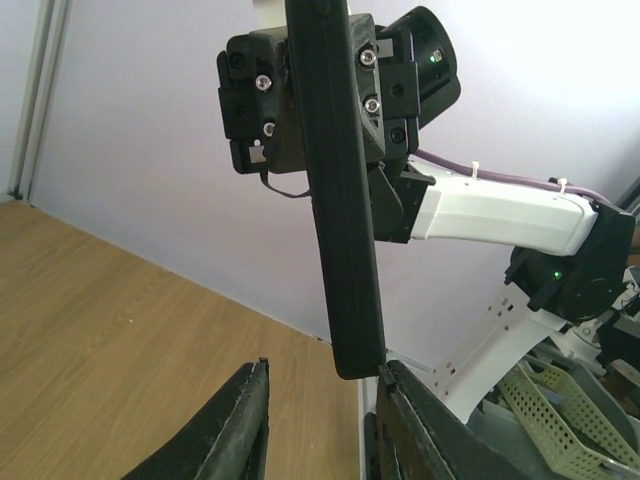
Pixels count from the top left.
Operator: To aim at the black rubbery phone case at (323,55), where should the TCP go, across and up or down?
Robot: right 0.0 centimetres / up 7.2 centimetres
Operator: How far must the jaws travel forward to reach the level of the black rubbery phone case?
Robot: 1.6 centimetres
